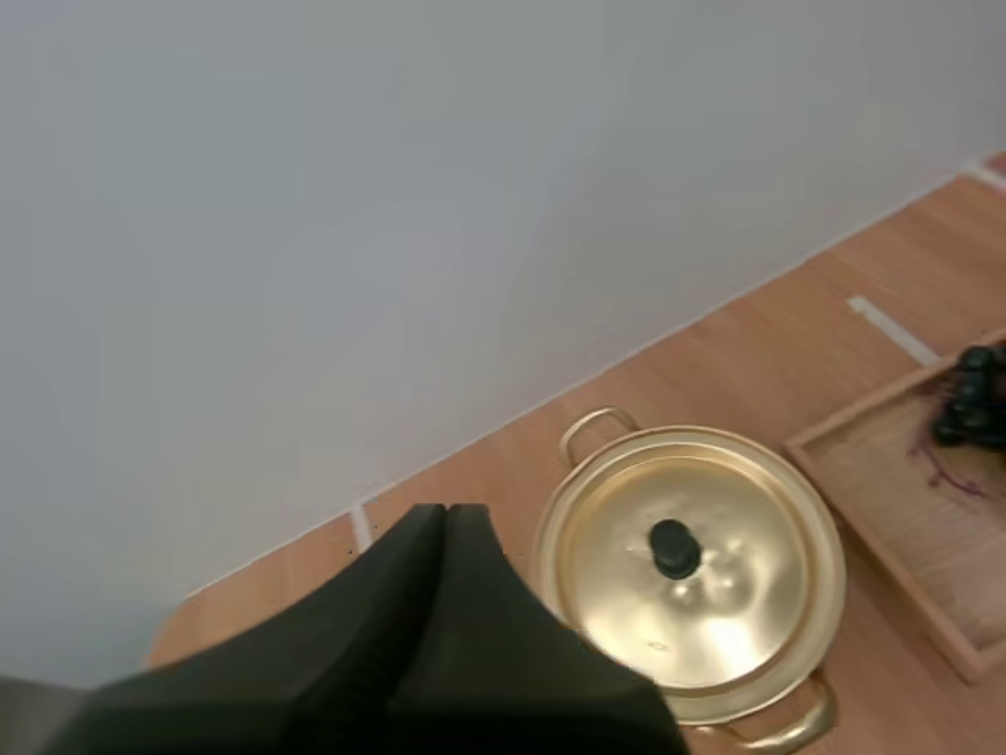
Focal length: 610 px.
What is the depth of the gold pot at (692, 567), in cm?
32.6
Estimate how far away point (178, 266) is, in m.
0.340
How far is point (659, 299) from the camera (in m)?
0.502
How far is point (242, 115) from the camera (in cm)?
30.0
